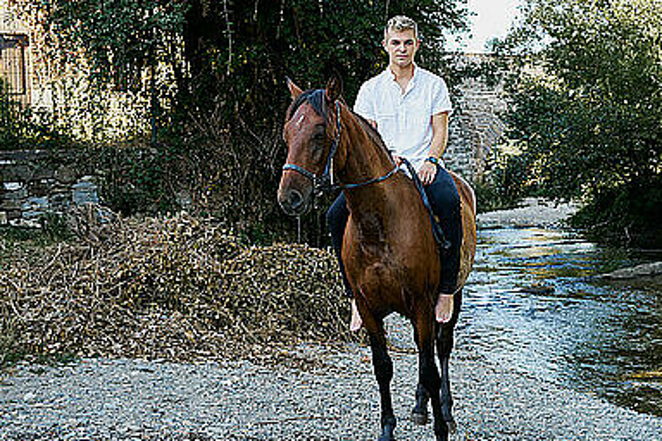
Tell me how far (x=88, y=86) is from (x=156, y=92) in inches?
40.0

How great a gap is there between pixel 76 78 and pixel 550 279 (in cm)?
908

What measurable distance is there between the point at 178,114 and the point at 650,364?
7.78 metres

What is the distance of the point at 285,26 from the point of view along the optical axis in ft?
42.6

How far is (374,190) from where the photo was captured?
531 centimetres

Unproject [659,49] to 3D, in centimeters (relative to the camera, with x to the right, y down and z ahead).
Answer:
(707, -369, 1885)

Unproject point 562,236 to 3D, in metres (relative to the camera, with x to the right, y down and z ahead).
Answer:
(6.59, 0.47, 25.07)

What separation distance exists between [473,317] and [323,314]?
3553 mm

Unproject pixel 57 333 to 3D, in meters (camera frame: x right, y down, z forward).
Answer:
(-2.58, 1.07, 8.66)

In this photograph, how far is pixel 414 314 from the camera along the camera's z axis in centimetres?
552

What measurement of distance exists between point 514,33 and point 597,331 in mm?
14930

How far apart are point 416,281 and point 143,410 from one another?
2675mm

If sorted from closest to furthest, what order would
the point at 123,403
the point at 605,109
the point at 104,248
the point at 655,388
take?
the point at 123,403 → the point at 655,388 → the point at 104,248 → the point at 605,109

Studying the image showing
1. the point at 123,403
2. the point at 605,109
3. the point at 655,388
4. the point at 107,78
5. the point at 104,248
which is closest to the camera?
the point at 123,403

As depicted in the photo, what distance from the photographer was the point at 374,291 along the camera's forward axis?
549cm

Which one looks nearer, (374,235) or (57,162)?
(374,235)

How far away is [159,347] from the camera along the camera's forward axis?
897 centimetres

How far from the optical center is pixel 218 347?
9.15 metres

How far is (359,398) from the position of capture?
7.40m

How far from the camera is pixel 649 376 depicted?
9122mm

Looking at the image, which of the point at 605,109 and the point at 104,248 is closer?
the point at 104,248

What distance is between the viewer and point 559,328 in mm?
12061

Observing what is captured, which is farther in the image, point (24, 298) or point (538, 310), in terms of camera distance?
point (538, 310)
